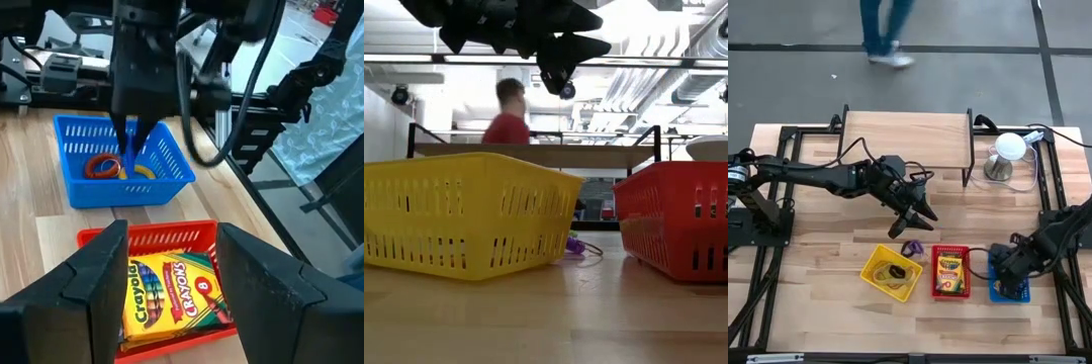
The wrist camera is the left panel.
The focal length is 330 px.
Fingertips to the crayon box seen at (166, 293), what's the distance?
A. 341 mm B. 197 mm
B

